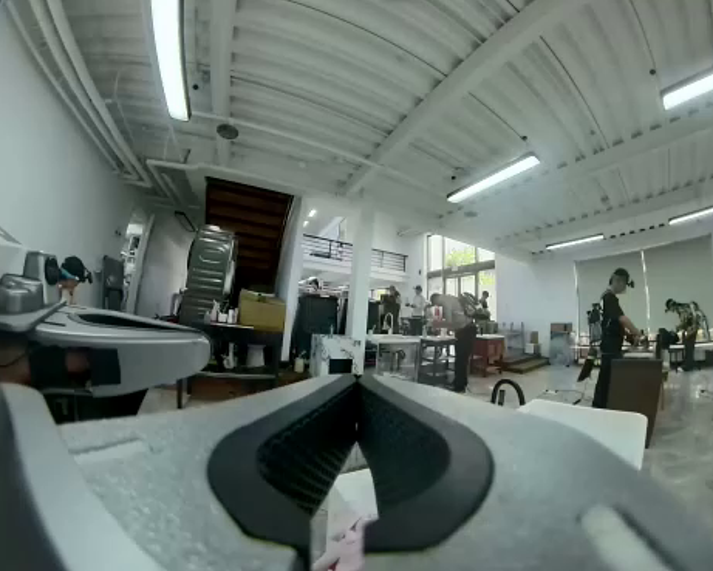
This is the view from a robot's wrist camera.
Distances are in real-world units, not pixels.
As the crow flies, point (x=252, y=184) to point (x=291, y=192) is 0.54 meters.
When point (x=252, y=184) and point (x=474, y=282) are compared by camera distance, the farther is point (x=474, y=282).
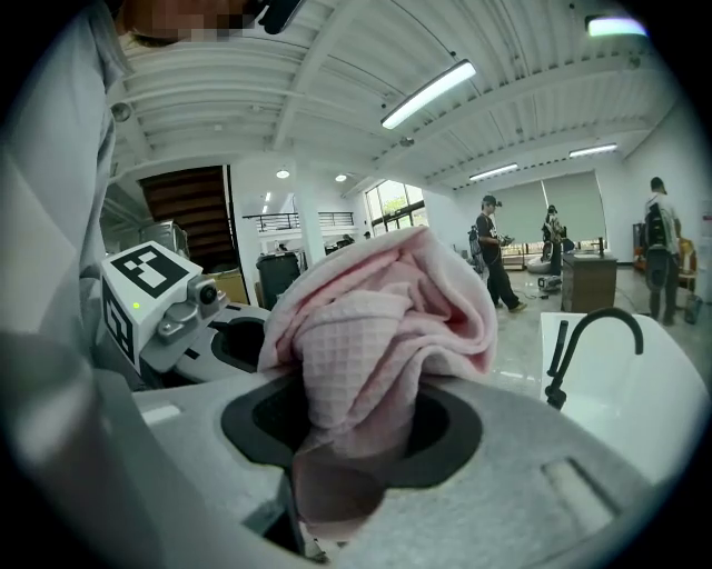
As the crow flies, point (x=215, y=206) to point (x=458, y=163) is 5.03 meters.
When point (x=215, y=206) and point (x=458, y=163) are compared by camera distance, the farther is point (x=458, y=163).
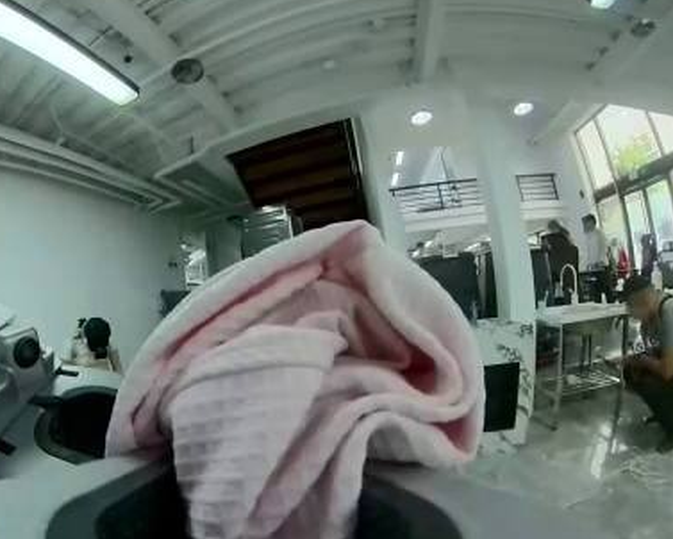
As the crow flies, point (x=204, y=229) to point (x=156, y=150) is 1.78 meters.
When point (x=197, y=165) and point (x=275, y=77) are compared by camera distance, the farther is point (x=197, y=165).
